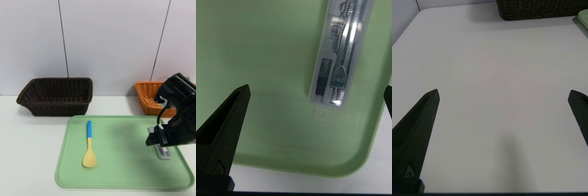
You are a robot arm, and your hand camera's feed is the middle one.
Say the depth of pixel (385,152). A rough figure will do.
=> Around 0.19 metres
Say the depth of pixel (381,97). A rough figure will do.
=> Around 0.17 metres
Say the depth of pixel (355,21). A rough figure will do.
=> Around 0.14 metres
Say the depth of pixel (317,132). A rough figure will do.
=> Around 0.19 metres
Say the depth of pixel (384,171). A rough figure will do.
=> Around 0.20 metres
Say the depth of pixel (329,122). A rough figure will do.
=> Around 0.18 metres
